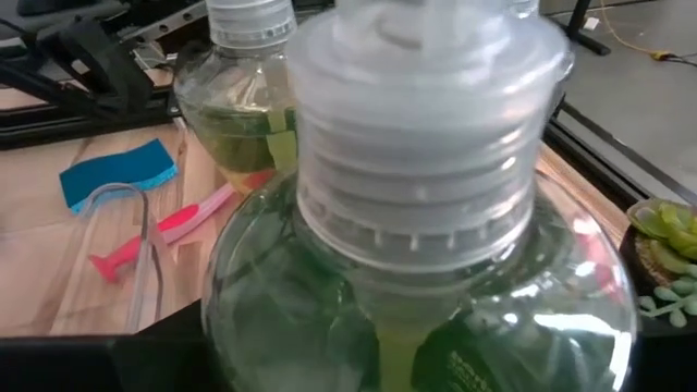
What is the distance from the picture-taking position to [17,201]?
0.369m

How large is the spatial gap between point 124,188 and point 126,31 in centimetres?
17.3

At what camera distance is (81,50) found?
246 mm

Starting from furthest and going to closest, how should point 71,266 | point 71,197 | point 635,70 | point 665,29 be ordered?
point 665,29, point 635,70, point 71,197, point 71,266

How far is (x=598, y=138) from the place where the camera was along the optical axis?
1.819 meters

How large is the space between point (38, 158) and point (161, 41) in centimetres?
27.8

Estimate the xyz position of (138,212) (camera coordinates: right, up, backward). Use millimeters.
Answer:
(-218, -18, -351)

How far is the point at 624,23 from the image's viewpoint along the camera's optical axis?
288.7 centimetres

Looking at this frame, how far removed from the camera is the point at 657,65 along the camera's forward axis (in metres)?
2.368

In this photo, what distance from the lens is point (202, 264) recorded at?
0.305m

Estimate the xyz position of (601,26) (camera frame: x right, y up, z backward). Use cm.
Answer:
(203.3, 139.4, -286.8)

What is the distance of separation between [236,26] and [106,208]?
1.110ft

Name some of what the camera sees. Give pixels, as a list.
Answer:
- soap bottle (425, 273)

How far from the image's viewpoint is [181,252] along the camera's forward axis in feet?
1.033

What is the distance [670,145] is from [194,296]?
7.536 feet

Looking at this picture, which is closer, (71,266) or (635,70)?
(71,266)

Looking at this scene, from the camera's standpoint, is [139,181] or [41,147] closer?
[139,181]

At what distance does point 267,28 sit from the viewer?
0.357 feet
